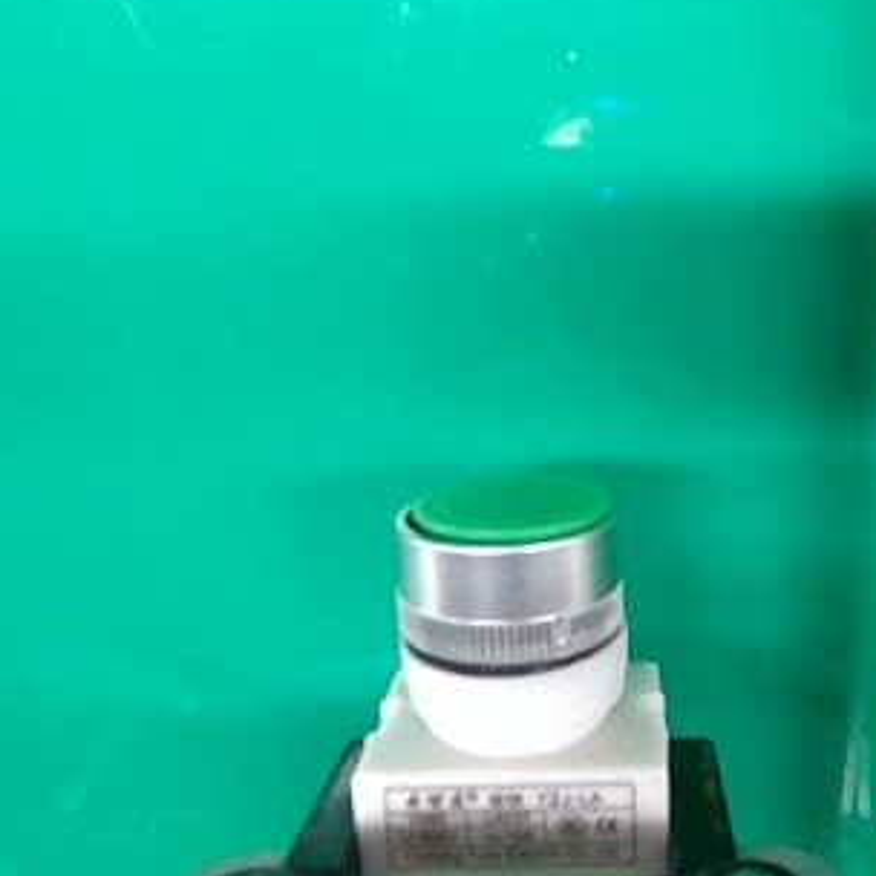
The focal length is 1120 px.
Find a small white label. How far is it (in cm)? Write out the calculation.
Position in the image: (505, 808)
Edges: (387, 827), (635, 827)
Size in pixels = 635 − 387 = 248 px
Real size ≈ 3.0 cm
Depth = focal length × real size ÷ size in pixels = 1120 × 3.0 ÷ 248 = 13.5 cm
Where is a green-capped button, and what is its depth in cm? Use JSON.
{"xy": [511, 646], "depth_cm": 13.1}
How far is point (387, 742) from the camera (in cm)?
13.9
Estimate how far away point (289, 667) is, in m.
0.17
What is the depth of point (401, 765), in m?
0.14
